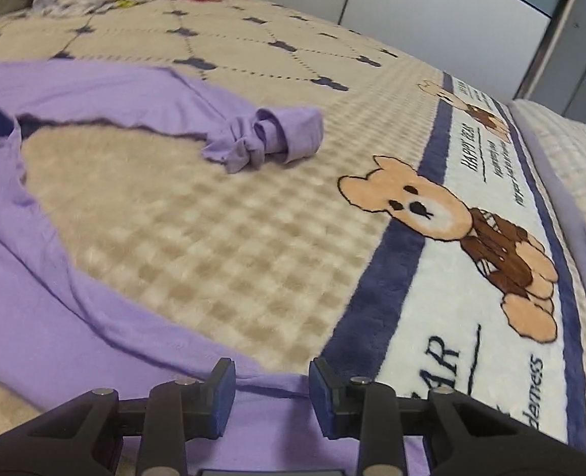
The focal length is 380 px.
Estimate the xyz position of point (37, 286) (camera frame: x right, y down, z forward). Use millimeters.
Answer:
(-138, 23, 169)

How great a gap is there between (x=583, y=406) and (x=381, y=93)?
0.564 meters

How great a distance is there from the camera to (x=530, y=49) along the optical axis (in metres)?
1.284

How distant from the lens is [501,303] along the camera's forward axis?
0.265 metres

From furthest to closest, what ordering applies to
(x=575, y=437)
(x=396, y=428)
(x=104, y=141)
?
(x=104, y=141)
(x=575, y=437)
(x=396, y=428)

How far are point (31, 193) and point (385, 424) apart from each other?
0.886 feet

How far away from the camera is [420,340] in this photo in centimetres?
21.8

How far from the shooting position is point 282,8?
1.187 metres

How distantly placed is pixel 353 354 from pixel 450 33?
1703 millimetres

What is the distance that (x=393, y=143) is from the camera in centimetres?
44.8

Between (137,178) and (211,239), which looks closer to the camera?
(211,239)

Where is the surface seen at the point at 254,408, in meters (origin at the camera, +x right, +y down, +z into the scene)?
(-0.017, 0.077, 0.159)

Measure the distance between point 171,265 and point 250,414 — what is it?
101mm

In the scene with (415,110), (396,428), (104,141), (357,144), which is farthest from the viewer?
(415,110)

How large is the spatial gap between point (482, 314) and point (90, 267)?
0.266 meters

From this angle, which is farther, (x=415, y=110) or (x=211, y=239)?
(x=415, y=110)

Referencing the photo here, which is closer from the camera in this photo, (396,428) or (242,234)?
(396,428)

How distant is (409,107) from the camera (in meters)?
0.605

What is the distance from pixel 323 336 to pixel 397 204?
169 mm

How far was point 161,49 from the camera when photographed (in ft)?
1.719

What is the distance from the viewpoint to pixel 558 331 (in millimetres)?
262

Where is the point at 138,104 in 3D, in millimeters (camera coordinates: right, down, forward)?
(-156, -141, 348)

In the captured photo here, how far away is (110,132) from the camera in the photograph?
306mm
